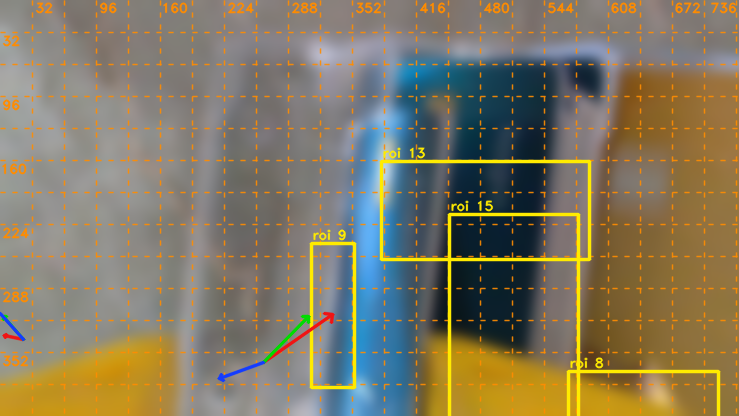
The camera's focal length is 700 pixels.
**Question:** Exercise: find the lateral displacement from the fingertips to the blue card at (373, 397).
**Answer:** Looks like 0.9 centimeters right.

